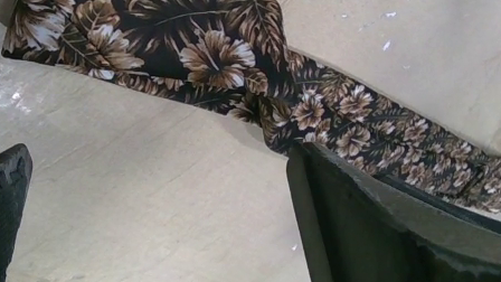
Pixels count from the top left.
Operator: Fingertips: closer than 20 mm to the fabric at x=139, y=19?
A: No
B: Yes
Robot: A
